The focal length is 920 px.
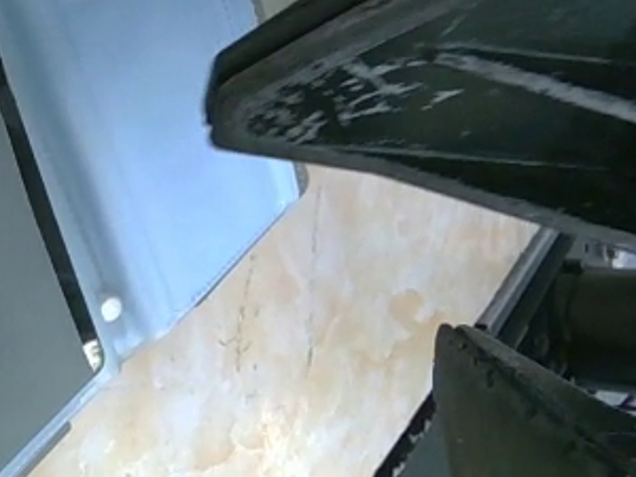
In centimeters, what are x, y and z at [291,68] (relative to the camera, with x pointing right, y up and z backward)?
(-0.4, 2.5, -13.7)

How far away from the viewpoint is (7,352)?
16.8cm

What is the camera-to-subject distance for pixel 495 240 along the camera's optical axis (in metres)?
0.434

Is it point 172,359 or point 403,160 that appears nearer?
point 403,160

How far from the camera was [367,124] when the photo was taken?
14.7 cm

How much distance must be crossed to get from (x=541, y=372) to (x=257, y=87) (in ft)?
0.186

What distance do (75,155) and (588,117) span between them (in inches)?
3.74

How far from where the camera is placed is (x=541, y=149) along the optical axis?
15.7 cm

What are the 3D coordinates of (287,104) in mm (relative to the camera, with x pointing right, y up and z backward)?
(-5, 21, -142)

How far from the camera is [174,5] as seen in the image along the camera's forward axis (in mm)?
207

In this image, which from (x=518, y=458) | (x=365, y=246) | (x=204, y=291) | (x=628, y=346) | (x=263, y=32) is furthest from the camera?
(x=628, y=346)

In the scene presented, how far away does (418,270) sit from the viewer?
361mm

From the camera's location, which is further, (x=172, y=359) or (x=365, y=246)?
(x=365, y=246)

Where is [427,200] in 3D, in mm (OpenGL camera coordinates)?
(40, 15, -364)

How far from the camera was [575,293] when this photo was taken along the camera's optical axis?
0.480m

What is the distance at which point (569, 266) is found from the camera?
0.492 metres

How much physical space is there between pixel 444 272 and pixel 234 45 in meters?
0.249

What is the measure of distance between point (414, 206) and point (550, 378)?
23.1 centimetres

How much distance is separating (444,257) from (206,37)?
18.9 centimetres

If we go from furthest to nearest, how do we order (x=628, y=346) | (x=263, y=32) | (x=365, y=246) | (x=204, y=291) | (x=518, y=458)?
(x=628, y=346) > (x=365, y=246) > (x=204, y=291) > (x=263, y=32) > (x=518, y=458)

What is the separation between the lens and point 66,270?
180 mm

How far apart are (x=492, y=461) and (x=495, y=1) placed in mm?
64

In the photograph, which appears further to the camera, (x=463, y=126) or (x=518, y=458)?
(x=463, y=126)
